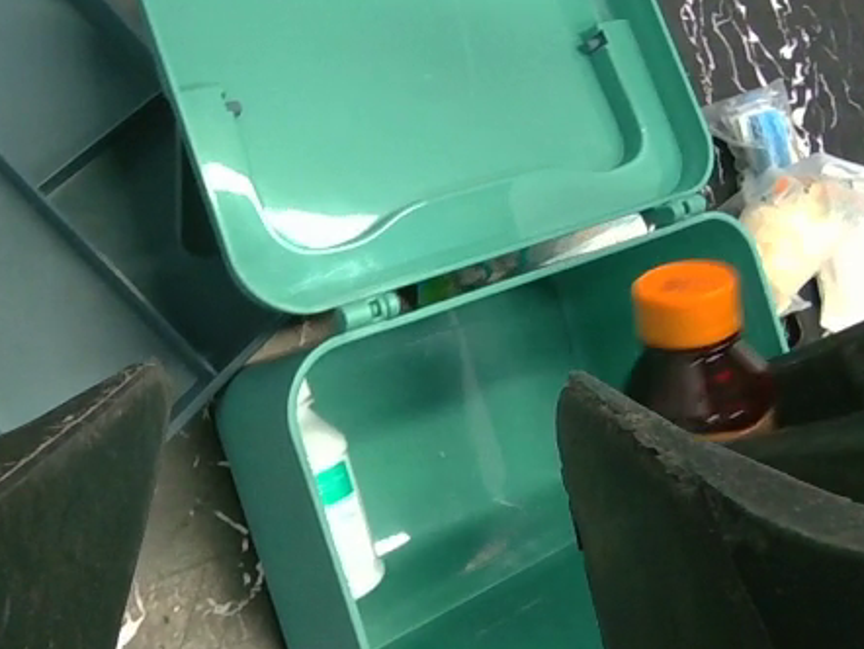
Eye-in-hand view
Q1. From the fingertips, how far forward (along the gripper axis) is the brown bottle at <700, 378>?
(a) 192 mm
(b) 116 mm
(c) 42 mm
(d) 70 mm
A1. c

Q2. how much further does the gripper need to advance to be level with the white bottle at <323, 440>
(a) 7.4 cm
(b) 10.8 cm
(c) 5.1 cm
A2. a

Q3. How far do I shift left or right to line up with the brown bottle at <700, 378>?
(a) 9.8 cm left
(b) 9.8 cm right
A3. b

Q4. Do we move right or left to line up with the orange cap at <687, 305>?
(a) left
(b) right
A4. b

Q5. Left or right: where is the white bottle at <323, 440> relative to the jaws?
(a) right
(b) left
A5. b

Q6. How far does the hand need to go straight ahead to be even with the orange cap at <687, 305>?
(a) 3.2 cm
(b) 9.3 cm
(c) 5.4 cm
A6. c

